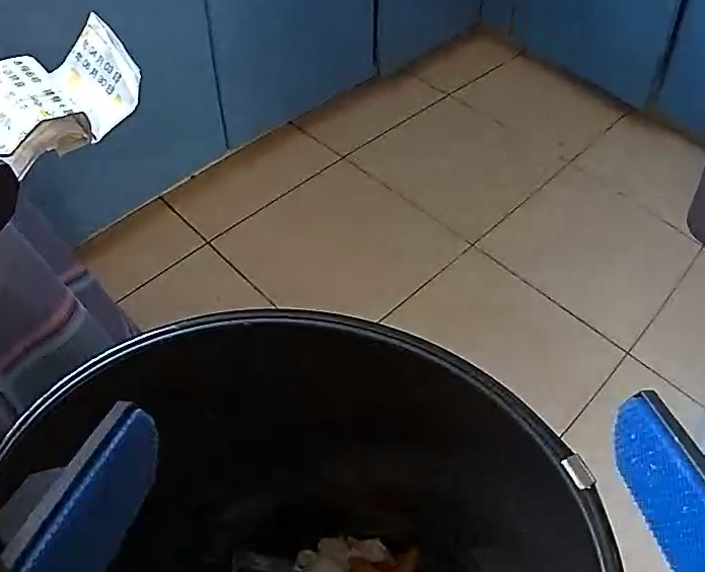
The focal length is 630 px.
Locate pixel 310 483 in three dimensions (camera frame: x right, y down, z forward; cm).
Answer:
(-2.4, 11.1, 33.9)

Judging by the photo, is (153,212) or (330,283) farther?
(153,212)

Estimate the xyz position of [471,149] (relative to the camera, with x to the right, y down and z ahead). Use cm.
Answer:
(22.1, -25.3, 112.7)

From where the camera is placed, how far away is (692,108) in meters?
1.076

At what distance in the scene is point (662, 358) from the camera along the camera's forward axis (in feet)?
2.744

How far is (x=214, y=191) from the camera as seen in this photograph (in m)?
1.049

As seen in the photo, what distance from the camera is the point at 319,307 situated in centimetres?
90.5

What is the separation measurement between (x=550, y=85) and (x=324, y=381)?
3.947 feet

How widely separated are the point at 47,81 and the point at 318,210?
0.891 metres

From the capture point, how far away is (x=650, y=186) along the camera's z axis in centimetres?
106.8

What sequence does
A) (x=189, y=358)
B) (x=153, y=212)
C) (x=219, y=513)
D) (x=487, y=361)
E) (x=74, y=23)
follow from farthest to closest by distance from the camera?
(x=153, y=212)
(x=487, y=361)
(x=74, y=23)
(x=219, y=513)
(x=189, y=358)

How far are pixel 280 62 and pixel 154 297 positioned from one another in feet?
1.468

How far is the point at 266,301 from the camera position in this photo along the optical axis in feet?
2.988

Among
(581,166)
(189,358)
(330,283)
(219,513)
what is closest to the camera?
(189,358)

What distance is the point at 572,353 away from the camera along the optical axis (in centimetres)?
85.1

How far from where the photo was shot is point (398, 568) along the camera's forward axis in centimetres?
35.9

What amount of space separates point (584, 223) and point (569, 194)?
7.2 cm

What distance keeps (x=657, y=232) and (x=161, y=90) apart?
855 millimetres

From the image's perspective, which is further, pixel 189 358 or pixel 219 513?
pixel 219 513

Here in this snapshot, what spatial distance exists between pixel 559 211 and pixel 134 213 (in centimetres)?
72.9

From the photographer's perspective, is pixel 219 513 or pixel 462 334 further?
pixel 462 334

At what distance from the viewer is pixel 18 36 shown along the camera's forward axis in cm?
65.5

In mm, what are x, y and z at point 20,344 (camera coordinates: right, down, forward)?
(-162, 31, 274)
